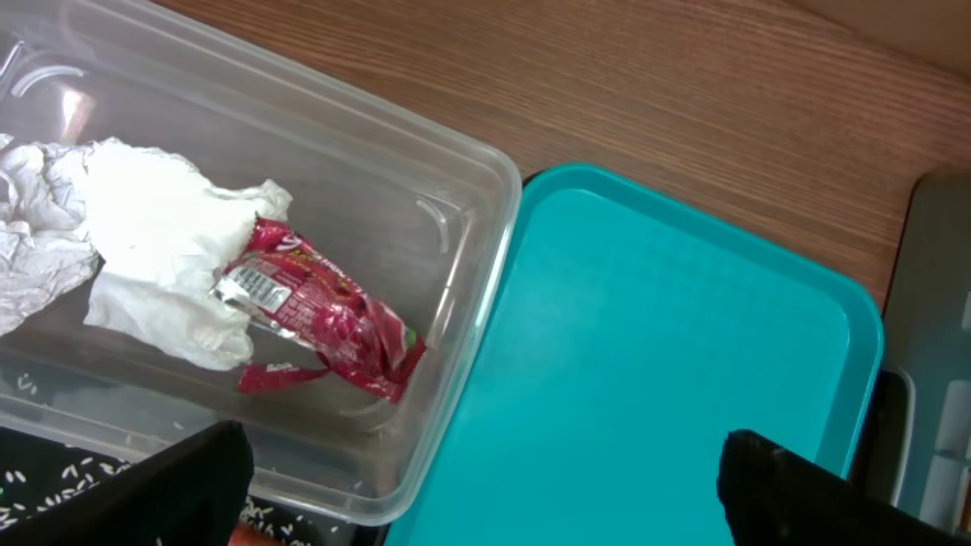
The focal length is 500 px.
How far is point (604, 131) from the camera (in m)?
0.356
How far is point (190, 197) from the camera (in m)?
0.258
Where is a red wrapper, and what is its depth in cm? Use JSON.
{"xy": [281, 281], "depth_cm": 25.0}
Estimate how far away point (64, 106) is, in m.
0.296
